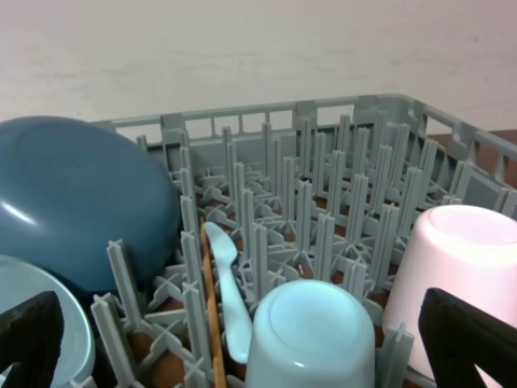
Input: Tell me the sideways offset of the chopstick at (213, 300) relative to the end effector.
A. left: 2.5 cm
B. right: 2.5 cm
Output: A
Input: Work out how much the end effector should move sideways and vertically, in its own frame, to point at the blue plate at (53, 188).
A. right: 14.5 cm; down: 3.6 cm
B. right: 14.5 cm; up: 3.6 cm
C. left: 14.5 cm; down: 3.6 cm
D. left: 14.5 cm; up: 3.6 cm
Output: C
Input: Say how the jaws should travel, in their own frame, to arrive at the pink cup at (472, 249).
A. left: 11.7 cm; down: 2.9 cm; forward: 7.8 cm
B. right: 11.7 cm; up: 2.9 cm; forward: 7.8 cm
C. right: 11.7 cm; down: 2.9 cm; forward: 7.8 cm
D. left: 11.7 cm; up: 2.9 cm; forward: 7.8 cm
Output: C
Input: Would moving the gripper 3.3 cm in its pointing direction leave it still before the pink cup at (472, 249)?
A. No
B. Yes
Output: B
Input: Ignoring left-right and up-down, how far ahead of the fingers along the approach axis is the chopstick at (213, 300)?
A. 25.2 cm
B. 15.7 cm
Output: B
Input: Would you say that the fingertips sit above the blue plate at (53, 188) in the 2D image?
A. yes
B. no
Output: B
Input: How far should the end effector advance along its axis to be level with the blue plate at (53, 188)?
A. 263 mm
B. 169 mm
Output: B
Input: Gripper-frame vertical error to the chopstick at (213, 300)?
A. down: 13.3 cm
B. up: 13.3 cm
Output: A
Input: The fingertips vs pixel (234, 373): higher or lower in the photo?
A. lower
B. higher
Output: B
